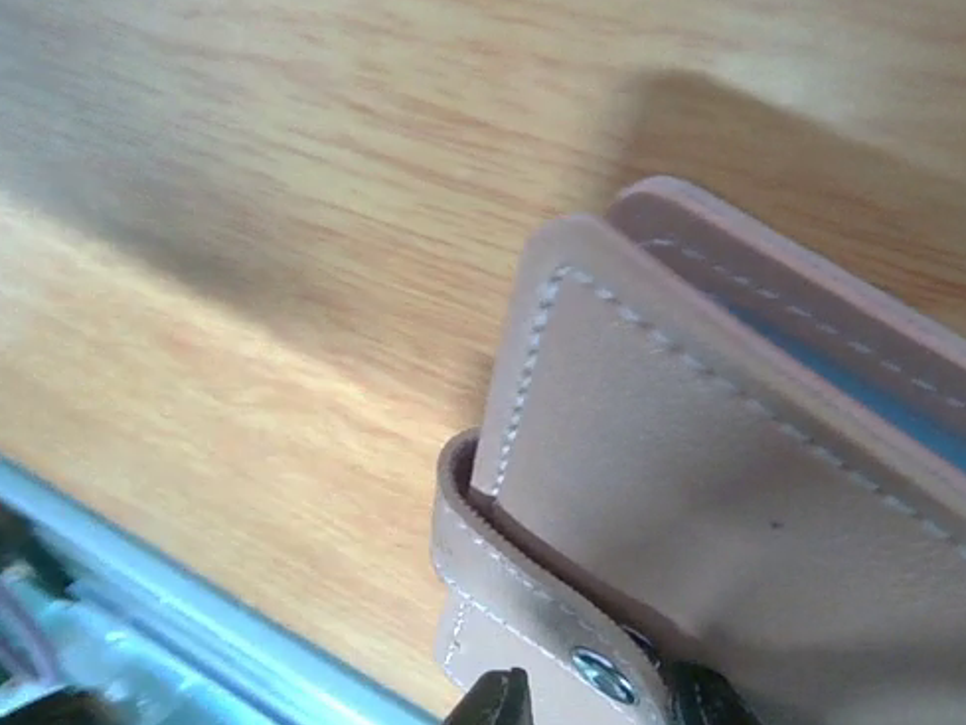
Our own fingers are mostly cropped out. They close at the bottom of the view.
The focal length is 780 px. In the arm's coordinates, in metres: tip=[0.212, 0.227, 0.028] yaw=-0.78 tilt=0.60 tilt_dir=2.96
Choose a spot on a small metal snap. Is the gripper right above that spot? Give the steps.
Small metal snap: pixel (595, 668)
Where the gripper would land: (608, 699)
Offset right in the image: about -0.002 m
Offset up in the image: about 0.005 m
Image right, in the arm's axes = (cos(yaw), sin(yaw)) = (cos(-0.78), sin(-0.78)) = (0.711, -0.703)
Image up, in the arm's axes = (-sin(yaw), cos(yaw)) = (0.703, 0.711)
Move = offset right * image right + offset up * image up = -0.002 * (0.711, -0.703) + 0.005 * (0.703, 0.711) = (0.002, 0.005) m
Target = tip + move = (0.212, 0.227) + (0.002, 0.005) = (0.214, 0.232) m
Length of the move = sqrt(0.002^2 + 0.005^2) = 0.005 m
Lined up (within 0.02 m)? 0.005 < 0.02, so yes
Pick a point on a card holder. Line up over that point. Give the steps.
Card holder: pixel (735, 465)
Where the gripper would land: (608, 699)
Offset right in the image: about 0.010 m
Offset up in the image: about 0.042 m
Image right, in the arm's axes = (cos(yaw), sin(yaw)) = (cos(-0.78), sin(-0.78)) = (0.711, -0.703)
Image up, in the arm's axes = (-sin(yaw), cos(yaw)) = (0.703, 0.711)
Move = offset right * image right + offset up * image up = 0.010 * (0.711, -0.703) + 0.042 * (0.703, 0.711) = (0.037, 0.023) m
Target = tip + move = (0.212, 0.227) + (0.037, 0.023) = (0.249, 0.250) m
Length of the move = sqrt(0.037^2 + 0.023^2) = 0.044 m
Lined up already (within 0.02 m)? 0.044 >= 0.02, so no
